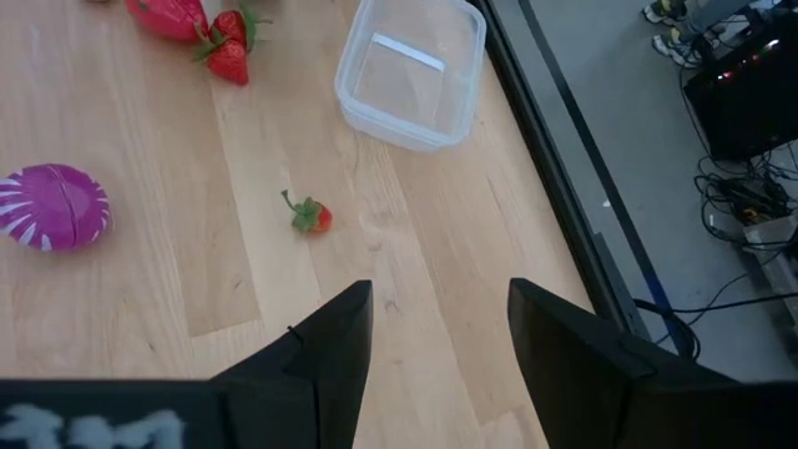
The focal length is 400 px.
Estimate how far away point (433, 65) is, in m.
0.429
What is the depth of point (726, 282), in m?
1.733
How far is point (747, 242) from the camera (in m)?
1.740
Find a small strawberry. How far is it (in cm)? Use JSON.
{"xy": [314, 216], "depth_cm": 31.8}
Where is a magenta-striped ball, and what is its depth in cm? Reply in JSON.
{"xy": [54, 200], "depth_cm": 24.0}
